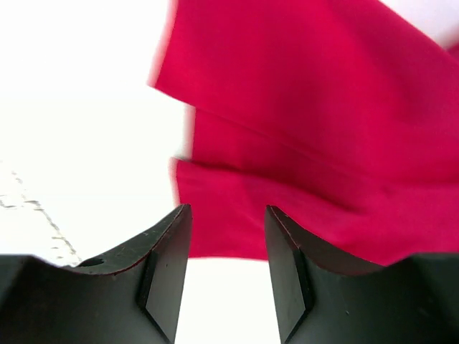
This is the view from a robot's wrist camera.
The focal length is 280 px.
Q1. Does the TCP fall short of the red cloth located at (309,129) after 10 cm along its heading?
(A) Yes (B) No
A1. (B) No

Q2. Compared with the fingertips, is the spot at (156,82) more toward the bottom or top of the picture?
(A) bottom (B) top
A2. (B) top

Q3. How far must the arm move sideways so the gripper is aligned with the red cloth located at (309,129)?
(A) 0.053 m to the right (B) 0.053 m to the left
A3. (A) 0.053 m to the right

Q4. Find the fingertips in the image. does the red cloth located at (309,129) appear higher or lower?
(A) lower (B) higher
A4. (B) higher

